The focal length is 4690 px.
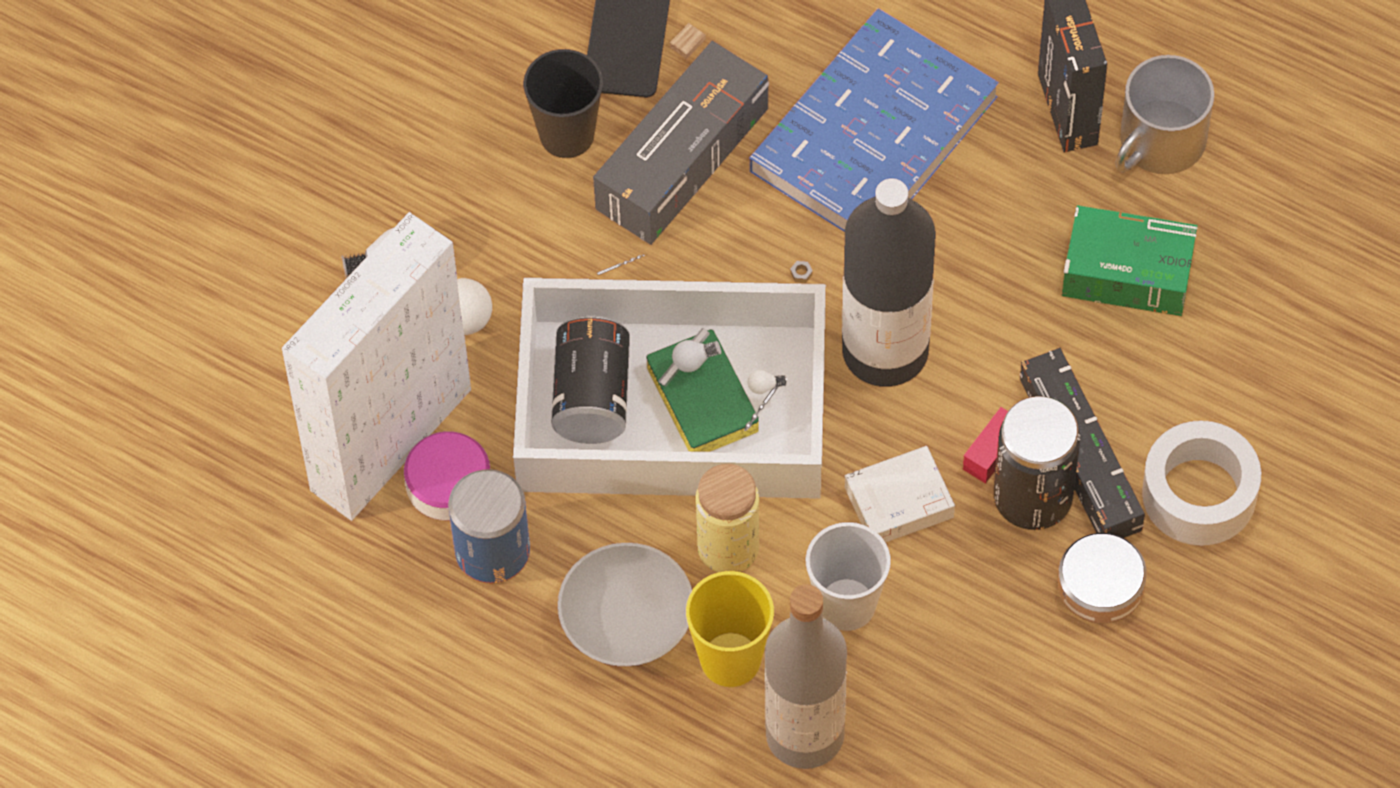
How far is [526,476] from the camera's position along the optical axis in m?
4.609

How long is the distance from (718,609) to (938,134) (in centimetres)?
59.1

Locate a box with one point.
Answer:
(1095, 451)

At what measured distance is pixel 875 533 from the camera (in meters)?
4.502

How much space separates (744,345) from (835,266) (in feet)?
0.428

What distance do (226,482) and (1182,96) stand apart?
105.6cm

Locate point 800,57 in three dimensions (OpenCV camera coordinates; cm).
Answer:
(10.4, -35.0, 487.0)

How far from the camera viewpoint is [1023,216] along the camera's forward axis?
15.672 ft

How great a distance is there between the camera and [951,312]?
4.726 metres

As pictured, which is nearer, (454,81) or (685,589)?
(685,589)

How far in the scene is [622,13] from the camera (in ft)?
16.038

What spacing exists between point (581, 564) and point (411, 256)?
0.367 meters

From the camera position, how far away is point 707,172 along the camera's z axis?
4789 mm

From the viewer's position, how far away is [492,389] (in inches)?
184.78

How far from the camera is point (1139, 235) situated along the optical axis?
185.23 inches

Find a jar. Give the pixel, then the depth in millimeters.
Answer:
(727,518), 4484 millimeters

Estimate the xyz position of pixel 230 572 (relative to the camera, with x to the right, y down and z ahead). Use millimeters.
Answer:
(-461, 175, 4603)
